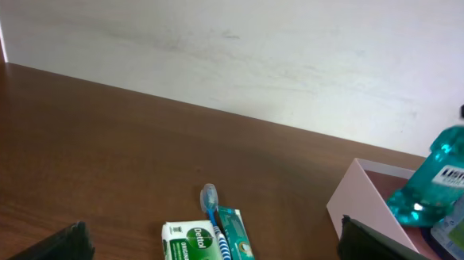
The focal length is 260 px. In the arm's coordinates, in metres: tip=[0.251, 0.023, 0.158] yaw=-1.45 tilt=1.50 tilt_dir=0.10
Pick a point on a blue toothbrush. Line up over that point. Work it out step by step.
Blue toothbrush: pixel (209, 198)
Spot straight below the gripper: below the image
Gap right in the image ≈ 0.021 m
Gap up in the image ≈ 0.184 m
Image right, in the arm's axes = (cos(yaw), sin(yaw)) = (cos(-1.45), sin(-1.45)) = (0.121, -0.993)
Image up, in the arm's axes = (-sin(yaw), cos(yaw)) = (0.993, 0.121)
Move = gap right * image right + gap up * image up = 0.021 * (0.121, -0.993) + 0.184 * (0.993, 0.121) = (0.185, 0.001) m
New position = tip + move = (0.251, 0.023) + (0.185, 0.001) = (0.436, 0.024) m
Distance to move = sqrt(0.185^2 + 0.001^2) = 0.185 m
Already lined up (within 0.02 m)? 0.185 >= 0.02, so no
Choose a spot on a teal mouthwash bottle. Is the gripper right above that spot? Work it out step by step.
Teal mouthwash bottle: pixel (420, 203)
Spot straight below the gripper: below the image
Gap right in the image ≈ 0.282 m
Gap up in the image ≈ 0.173 m
Image right, in the arm's axes = (cos(yaw), sin(yaw)) = (cos(-1.45), sin(-1.45)) = (0.121, -0.993)
Image up, in the arm's axes = (-sin(yaw), cos(yaw)) = (0.993, 0.121)
Move = gap right * image right + gap up * image up = 0.282 * (0.121, -0.993) + 0.173 * (0.993, 0.121) = (0.206, -0.259) m
New position = tip + move = (0.251, 0.023) + (0.206, -0.259) = (0.457, -0.236) m
Distance to move = sqrt(0.206^2 + (-0.259)^2) = 0.331 m
Lined up (within 0.02 m)? 0.331 >= 0.02, so no
